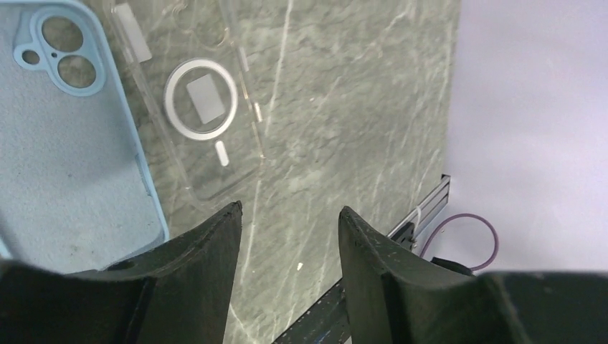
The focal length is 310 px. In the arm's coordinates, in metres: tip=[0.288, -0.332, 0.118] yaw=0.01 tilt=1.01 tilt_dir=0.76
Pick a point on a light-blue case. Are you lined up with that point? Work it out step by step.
Light-blue case: at (83, 218)
Where the gripper would land if lowered straight down: (181, 171)
Offset right in the image ≈ -0.061 m
Offset up in the image ≈ -0.016 m
Image right, in the arm's axes = (cos(yaw), sin(yaw)) = (cos(0.01), sin(0.01)) = (1.000, 0.010)
Image up, in the arm's axes = (-sin(yaw), cos(yaw)) = (-0.010, 1.000)
Move = offset right × image right + offset up × image up = -0.061 × (1.000, 0.010) + (-0.016) × (-0.010, 1.000) = (-0.061, -0.017) m
Target = tip + move = (0.288, -0.332) + (-0.061, -0.017) = (0.227, -0.349) m
Length of the move = √((-0.061)² + (-0.017)²) = 0.063 m
Lined up (within 0.02 m)? 0.063 ≥ 0.02, so no
